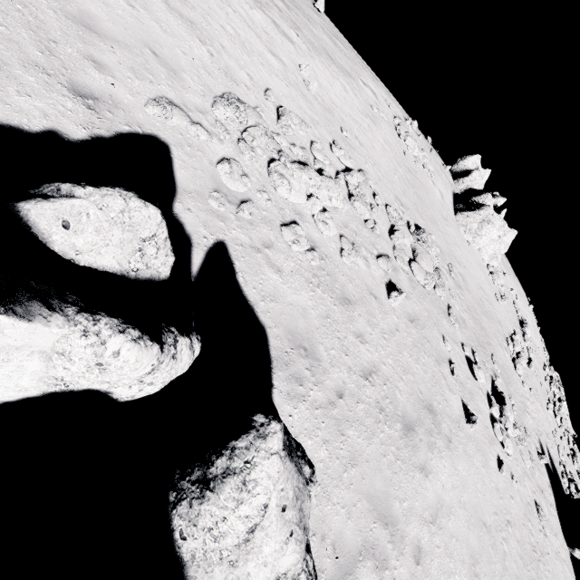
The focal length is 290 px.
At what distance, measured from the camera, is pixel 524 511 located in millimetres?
12547

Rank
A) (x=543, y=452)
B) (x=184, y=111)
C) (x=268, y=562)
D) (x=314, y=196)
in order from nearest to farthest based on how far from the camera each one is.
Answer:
(x=268, y=562), (x=184, y=111), (x=314, y=196), (x=543, y=452)

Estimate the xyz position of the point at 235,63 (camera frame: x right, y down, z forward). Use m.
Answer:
(-1.94, -7.99, 10.24)

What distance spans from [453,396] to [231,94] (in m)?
13.5

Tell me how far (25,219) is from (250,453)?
9.51 feet

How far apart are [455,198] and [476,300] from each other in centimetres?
1044

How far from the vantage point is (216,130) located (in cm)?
800

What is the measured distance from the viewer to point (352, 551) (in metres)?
5.72

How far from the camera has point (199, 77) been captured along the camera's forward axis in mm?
8508

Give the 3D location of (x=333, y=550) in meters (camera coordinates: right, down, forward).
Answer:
(0.83, 4.89, 5.45)

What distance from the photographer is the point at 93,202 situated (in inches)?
110

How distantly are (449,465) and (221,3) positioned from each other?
62.0ft

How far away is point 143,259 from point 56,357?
1.30 m

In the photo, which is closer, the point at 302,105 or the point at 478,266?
the point at 302,105

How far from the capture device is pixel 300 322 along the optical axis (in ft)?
23.9

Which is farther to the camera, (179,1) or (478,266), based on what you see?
(478,266)

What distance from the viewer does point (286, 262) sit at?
7809 mm

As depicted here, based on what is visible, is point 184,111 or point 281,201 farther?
point 281,201

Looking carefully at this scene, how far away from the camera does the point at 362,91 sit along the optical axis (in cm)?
1880

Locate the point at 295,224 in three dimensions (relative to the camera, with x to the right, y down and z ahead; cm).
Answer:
(17, -192, 848)

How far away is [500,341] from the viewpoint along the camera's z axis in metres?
19.6

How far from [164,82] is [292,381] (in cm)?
809

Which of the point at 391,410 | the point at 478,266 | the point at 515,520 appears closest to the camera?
the point at 391,410
